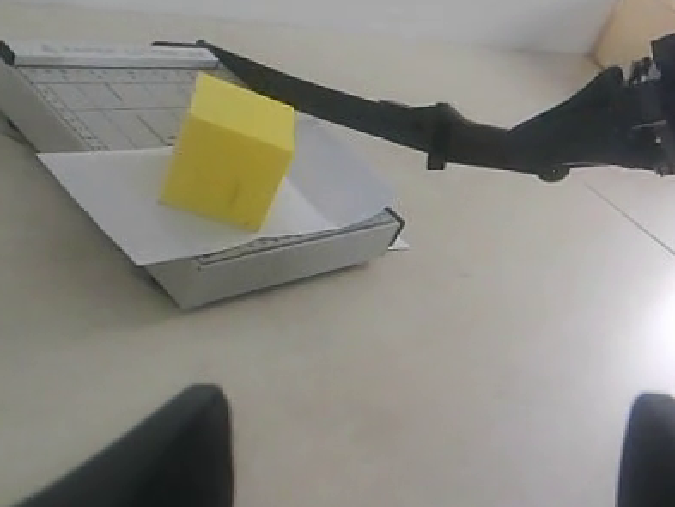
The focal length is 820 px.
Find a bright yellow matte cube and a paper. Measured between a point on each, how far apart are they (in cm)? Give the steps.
Bright yellow matte cube: at (234, 146), depth: about 46.6 cm
Paper: at (330, 191), depth: about 57.3 cm
Offset in the image plane: about 4.4 cm
Depth offset = 57.3 - 46.6 = 10.7 cm
Distance = sqrt(offset in the image plane^2 + depth offset^2) = sqrt(4.4^2 + 10.7^2) = 11.6 cm
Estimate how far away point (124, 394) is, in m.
0.410
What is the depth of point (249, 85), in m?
0.656
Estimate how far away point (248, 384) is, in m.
0.451
